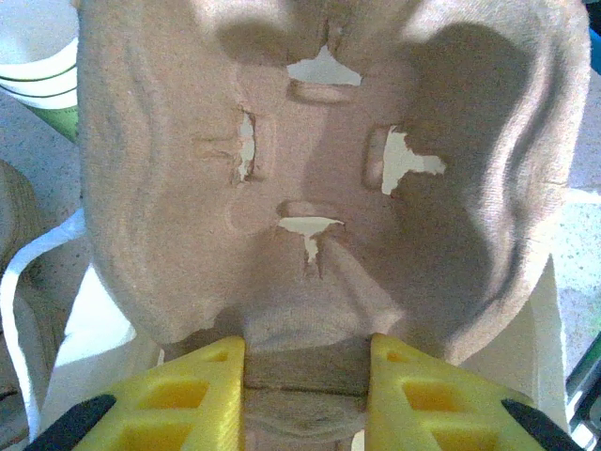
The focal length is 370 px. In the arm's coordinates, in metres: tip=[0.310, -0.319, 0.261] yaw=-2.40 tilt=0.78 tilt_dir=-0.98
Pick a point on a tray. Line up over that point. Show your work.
Tray: at (310, 188)
Spot straight below the gripper: (305, 359)
Offset right in the image ≈ 0.004 m
Offset up in the image ≈ 0.055 m
Image right, in the arm's axes = (cos(yaw), sin(yaw)) = (cos(-2.40), sin(-2.40)) = (-0.737, -0.675)
Image up, in the arm's axes = (-sin(yaw), cos(yaw)) = (0.675, -0.737)
Move = offset right × image right + offset up × image up = 0.004 × (-0.737, -0.675) + 0.055 × (0.675, -0.737) = (0.034, -0.043) m
New position = tip + move = (0.310, -0.319) + (0.034, -0.043) = (0.344, -0.362) m
Distance to move = √(0.034² + (-0.043)²) = 0.055 m
Lined up before moving (within 0.02 m)? 0.055 ≥ 0.02, so no
